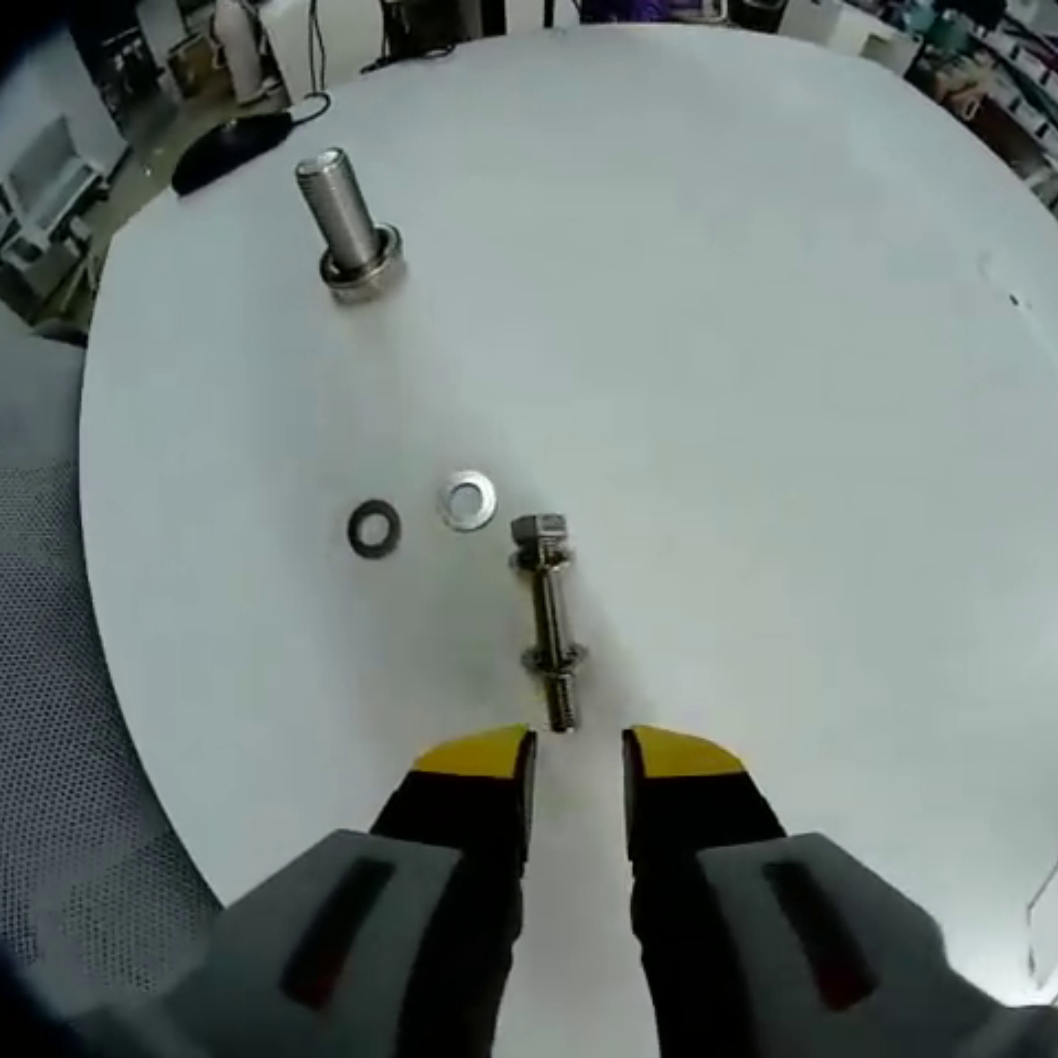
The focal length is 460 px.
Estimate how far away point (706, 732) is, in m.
0.13
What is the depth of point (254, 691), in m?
0.13
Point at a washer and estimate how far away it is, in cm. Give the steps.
Pixel: (468, 479)
Opposite edges: (445, 522), (487, 480)
Apparent span = sqrt((487 - 445)^2 + (522 - 480)^2) = 59 px
Real span: about 2.0 cm
Depth = focal length * real span / apparent span = 460 * 2.0 / 59 = 15.6 cm
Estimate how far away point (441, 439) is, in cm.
15.7
